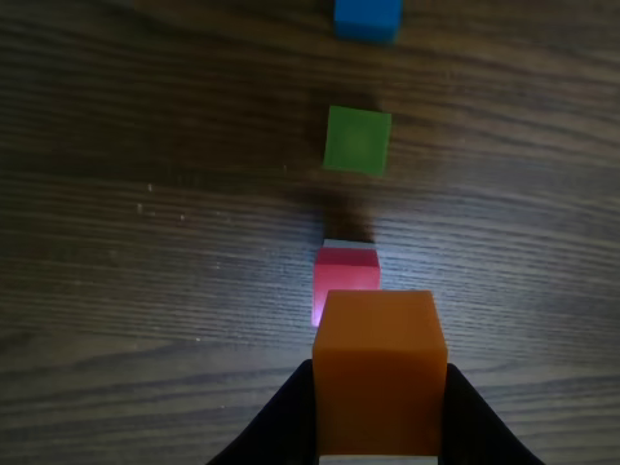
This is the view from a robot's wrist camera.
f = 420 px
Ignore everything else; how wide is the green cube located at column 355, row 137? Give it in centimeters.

2.6 centimeters

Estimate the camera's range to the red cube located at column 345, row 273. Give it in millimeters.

162 millimeters

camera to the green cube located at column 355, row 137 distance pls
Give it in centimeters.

17.3 centimeters

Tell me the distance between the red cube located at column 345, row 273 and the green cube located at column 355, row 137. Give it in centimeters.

5.6 centimeters

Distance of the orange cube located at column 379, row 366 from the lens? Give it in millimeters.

81 millimeters

